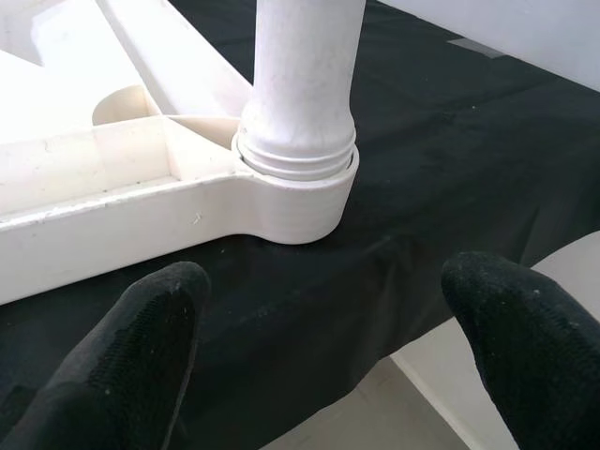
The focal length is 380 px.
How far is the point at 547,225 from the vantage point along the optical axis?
249mm

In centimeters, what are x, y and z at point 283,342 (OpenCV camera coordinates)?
(-0.7, 4.8, 15.4)

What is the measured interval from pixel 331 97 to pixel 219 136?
0.199 feet

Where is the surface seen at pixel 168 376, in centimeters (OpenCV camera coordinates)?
(-2.6, 2.9, 7.3)

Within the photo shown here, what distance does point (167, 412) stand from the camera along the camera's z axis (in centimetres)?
7.2

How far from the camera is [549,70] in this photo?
1.401ft

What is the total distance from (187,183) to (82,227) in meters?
0.038

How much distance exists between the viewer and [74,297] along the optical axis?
15.0cm

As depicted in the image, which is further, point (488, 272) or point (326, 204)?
point (326, 204)

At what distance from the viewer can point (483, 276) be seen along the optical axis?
0.278 ft

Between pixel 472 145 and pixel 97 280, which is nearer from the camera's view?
pixel 97 280

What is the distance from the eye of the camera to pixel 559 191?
0.251m

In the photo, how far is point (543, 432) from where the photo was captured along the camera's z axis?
65 mm

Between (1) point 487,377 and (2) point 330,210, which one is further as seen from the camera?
(2) point 330,210

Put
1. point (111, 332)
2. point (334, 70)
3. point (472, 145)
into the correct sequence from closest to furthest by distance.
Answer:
point (111, 332) → point (334, 70) → point (472, 145)

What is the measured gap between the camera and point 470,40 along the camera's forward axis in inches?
17.61

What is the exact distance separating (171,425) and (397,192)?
0.559 ft

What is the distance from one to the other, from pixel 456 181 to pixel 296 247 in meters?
0.114

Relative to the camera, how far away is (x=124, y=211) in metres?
0.131

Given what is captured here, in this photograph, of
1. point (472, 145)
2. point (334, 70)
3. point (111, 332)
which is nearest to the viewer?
point (111, 332)

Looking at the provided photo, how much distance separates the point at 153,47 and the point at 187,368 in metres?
0.248

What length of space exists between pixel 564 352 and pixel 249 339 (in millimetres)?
111

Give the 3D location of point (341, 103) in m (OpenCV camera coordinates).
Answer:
(0.015, -0.046, 0.144)
